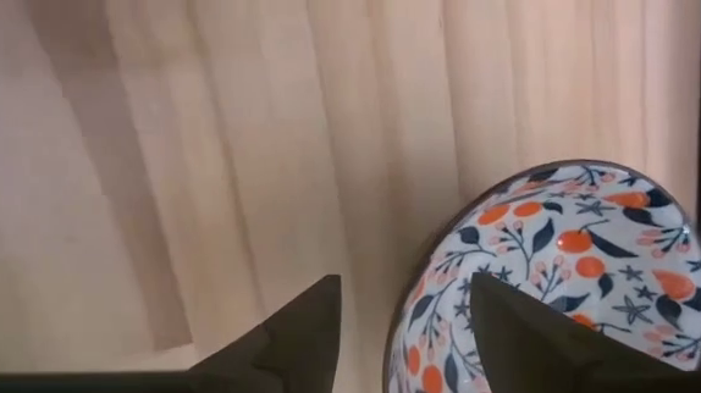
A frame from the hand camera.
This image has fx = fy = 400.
Please check if the fingers are aligned to the floral mini bowl @ (577, 232) within 4 cm.
Answer:
Nope
How far ahead along the tool axis is the floral mini bowl @ (577, 232) from the TCP in centimeters?
Answer:
4.8 cm
